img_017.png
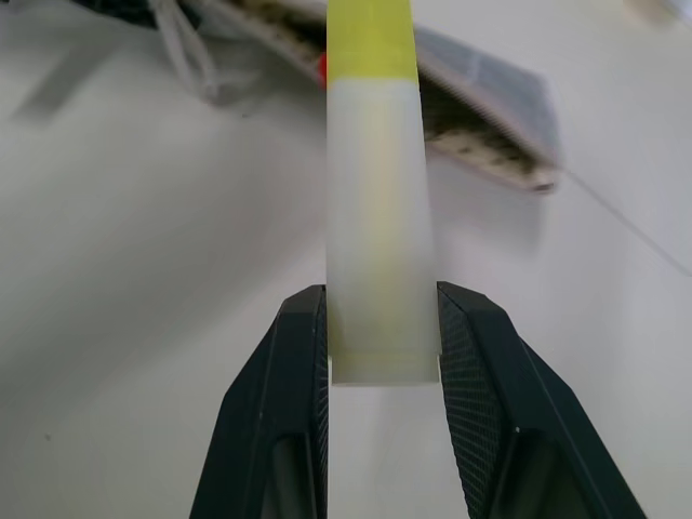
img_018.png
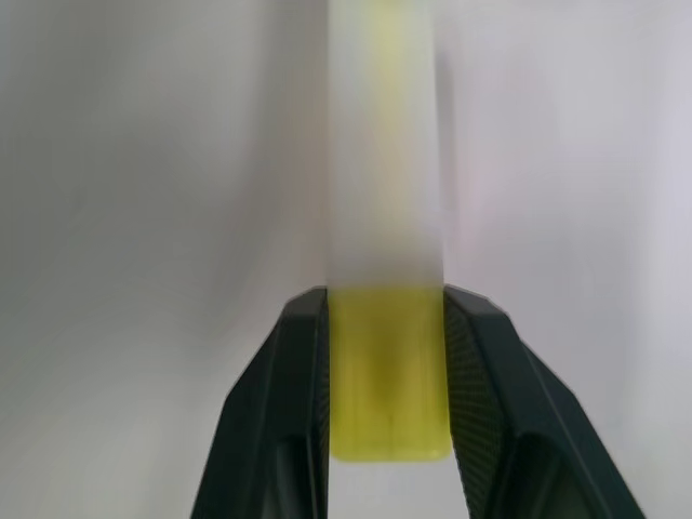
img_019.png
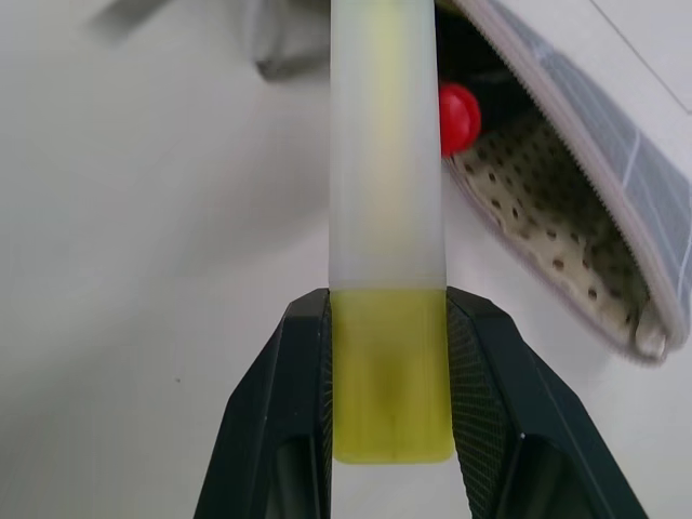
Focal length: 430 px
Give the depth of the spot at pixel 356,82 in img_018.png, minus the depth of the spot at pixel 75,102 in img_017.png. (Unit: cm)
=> -10.6 cm
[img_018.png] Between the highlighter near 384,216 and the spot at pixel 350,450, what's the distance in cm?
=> 4.7 cm
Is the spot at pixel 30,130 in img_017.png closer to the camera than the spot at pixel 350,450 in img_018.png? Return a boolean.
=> False
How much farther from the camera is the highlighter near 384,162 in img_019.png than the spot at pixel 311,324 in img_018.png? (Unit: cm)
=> 2.1 cm
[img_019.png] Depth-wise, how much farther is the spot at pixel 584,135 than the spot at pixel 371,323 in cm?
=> 2.1 cm
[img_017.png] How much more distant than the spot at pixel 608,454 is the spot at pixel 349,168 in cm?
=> 4.0 cm
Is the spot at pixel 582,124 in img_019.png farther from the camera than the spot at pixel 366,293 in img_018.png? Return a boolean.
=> True
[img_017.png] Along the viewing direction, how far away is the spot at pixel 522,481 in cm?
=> 6.0 cm
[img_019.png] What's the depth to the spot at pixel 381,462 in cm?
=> 8.5 cm
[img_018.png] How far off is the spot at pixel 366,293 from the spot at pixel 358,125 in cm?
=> 3.6 cm
